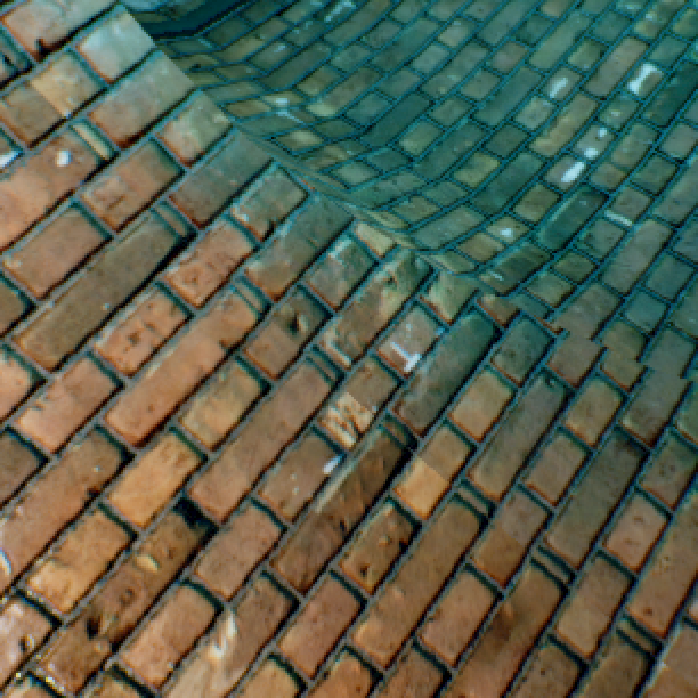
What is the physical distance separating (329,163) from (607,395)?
2.80 feet

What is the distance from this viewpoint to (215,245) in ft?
4.26

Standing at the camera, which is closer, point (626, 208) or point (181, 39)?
point (626, 208)

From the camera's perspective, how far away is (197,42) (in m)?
2.13

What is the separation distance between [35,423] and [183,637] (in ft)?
1.36

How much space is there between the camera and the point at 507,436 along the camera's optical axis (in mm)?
1414

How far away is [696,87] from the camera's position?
6.31 ft

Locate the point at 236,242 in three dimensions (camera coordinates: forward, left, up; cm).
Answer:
(131, 20, 20)

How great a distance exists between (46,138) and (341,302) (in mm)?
567

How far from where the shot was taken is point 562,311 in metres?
1.51

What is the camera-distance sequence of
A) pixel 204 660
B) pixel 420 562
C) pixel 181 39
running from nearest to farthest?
pixel 204 660, pixel 420 562, pixel 181 39

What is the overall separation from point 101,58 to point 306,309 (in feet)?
1.81

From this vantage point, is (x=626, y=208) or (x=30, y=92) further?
(x=626, y=208)

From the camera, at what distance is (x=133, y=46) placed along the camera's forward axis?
1.22 metres

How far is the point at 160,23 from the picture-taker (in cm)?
212

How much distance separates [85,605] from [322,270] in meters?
0.66

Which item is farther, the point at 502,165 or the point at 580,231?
the point at 502,165

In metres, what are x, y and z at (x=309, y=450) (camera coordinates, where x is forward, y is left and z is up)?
(1.34, 0.07, -0.17)

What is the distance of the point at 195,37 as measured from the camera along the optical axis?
7.07 feet

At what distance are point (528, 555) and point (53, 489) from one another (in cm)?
82

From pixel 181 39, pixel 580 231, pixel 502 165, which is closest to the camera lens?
pixel 580 231

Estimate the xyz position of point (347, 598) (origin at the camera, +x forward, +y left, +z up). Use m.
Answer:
(1.32, 0.00, -0.41)

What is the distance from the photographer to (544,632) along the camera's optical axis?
52.9 inches
